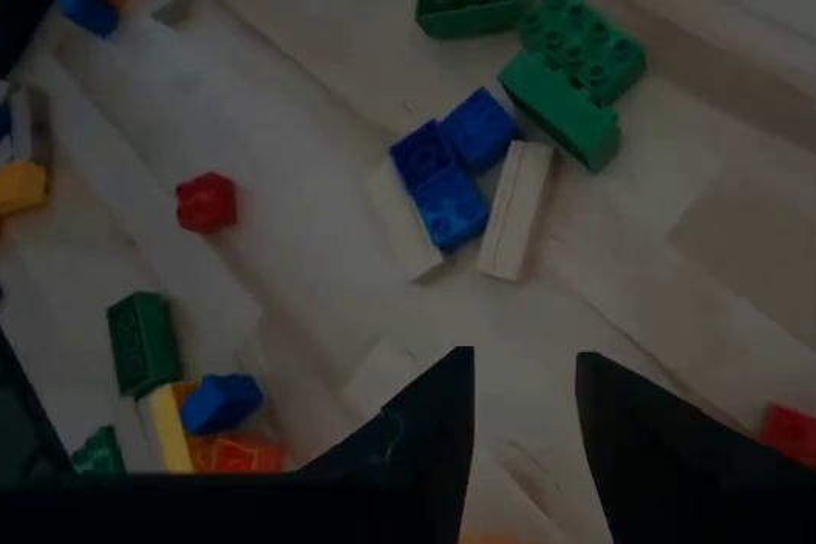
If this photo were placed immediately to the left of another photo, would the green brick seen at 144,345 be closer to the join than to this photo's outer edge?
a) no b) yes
a) no
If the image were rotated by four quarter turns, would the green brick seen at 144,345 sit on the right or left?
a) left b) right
a) left
